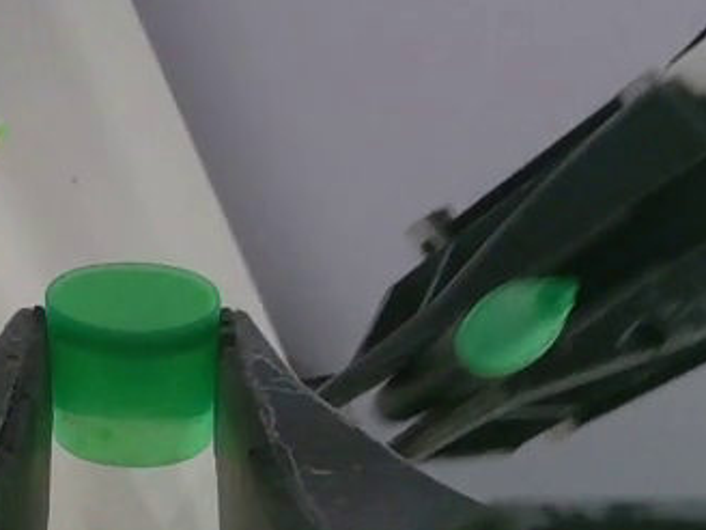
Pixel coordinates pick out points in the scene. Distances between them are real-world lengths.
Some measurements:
**What distance is there between the point at column 175, row 1 and the point at column 102, row 179?**
20.8 cm

**100 cm — is the point at column 175, row 1 closer than that to the camera?**
Yes

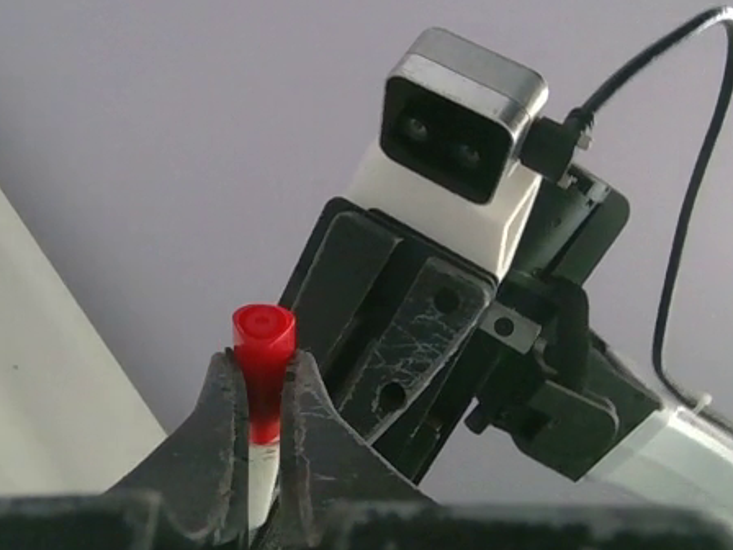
**What distance is there between the point at column 288, row 367 and the point at column 673, row 125?**
66.9 cm

**15 cm — is the point at column 562, row 324 closer than that to the camera?**
No

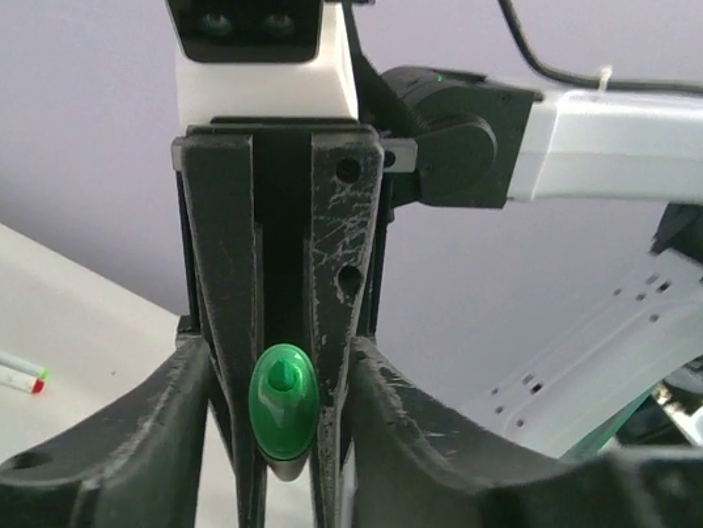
**What distance is there between the point at column 153, row 523 and the point at column 263, row 254?**
11.2 cm

**50 cm — is the point at column 405, row 18 closer than that to the camera?**
No

